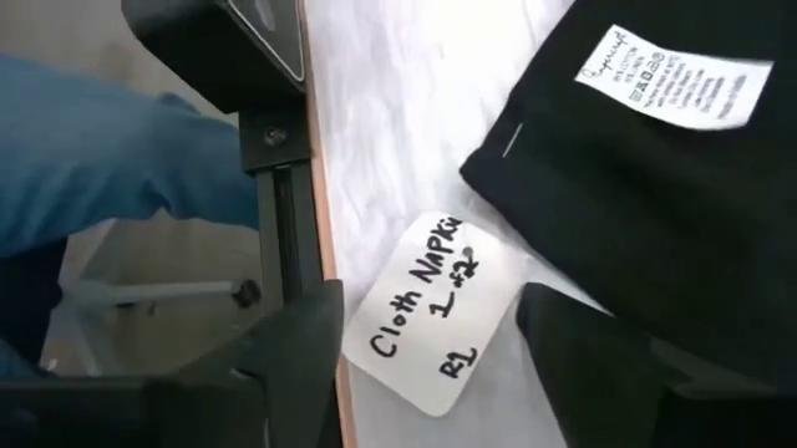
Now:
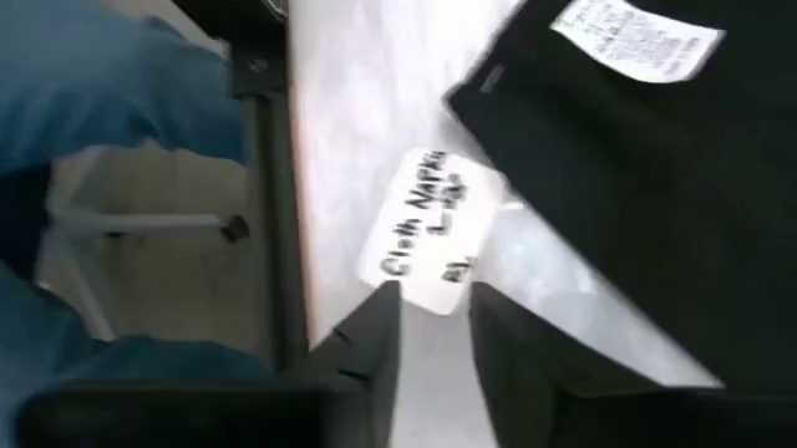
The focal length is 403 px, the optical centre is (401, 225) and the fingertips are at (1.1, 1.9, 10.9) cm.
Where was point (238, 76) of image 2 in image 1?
[252, 151]
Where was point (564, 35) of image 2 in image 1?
[593, 86]
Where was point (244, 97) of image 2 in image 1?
[260, 172]
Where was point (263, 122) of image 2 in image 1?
[280, 196]
